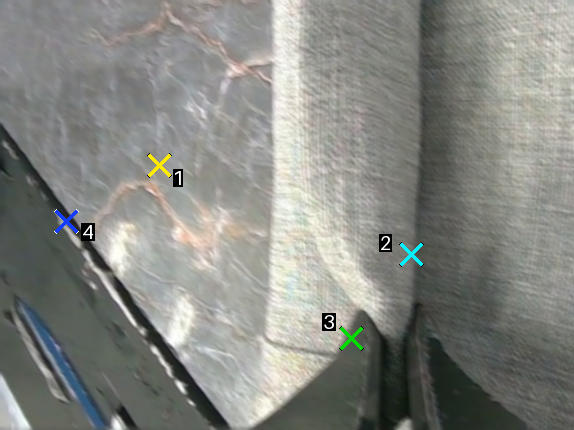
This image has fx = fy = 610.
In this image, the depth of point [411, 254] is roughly 15 cm.
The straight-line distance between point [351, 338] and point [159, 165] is 15 cm.
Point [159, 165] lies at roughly 25 cm from the camera.
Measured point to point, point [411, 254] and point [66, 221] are 21 cm apart.
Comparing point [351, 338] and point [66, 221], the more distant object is point [66, 221].
